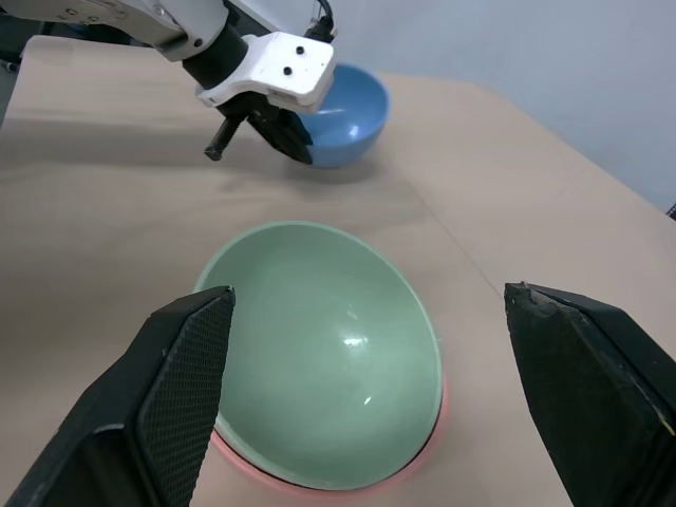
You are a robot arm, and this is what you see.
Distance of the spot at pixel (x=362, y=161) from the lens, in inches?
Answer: 19.2 inches
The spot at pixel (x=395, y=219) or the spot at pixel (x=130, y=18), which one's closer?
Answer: The spot at pixel (x=130, y=18)
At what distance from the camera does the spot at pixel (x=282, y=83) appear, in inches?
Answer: 11.6 inches
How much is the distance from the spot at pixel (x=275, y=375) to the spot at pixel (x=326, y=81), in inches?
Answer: 8.2 inches
